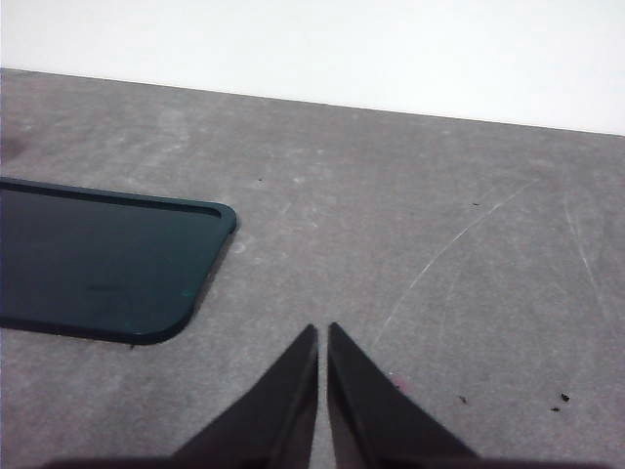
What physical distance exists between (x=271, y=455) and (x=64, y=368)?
0.750ft

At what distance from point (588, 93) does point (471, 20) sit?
0.207 metres

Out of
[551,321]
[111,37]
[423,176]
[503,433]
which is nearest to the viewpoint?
[503,433]

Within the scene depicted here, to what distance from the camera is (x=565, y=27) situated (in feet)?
1.966

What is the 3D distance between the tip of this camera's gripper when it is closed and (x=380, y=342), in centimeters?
16.8

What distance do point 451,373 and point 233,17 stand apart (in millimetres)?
576

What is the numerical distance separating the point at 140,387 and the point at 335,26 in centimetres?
55.3

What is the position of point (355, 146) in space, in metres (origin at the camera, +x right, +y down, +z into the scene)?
(0.046, -0.112, 0.563)

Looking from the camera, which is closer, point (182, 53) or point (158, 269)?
point (158, 269)

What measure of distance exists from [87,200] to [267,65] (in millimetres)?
376

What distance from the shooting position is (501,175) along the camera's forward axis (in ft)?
1.716

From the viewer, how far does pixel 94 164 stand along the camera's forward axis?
0.457m

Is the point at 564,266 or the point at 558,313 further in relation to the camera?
the point at 564,266

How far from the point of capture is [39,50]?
0.689 meters

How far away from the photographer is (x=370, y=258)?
1.179 ft

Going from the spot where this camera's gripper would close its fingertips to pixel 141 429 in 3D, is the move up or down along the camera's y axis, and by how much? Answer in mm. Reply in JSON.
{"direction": "down", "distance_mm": 68}

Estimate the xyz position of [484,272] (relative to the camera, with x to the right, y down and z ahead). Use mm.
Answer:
(133, 32, 357)

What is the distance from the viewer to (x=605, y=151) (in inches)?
24.54

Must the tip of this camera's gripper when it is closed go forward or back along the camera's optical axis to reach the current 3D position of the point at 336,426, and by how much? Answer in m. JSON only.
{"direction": "back", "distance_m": 0.018}

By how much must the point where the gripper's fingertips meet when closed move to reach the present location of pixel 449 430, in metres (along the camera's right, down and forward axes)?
(0.068, 0.075, 0.111)

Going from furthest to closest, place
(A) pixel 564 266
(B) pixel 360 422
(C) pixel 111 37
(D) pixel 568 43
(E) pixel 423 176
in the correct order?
(C) pixel 111 37 → (D) pixel 568 43 → (E) pixel 423 176 → (A) pixel 564 266 → (B) pixel 360 422

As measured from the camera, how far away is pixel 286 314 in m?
0.297

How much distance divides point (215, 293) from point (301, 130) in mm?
342

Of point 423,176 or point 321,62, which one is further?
point 321,62

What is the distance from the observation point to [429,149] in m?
0.574

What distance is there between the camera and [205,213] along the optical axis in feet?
1.278

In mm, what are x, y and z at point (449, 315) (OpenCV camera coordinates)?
(91, 58, 311)
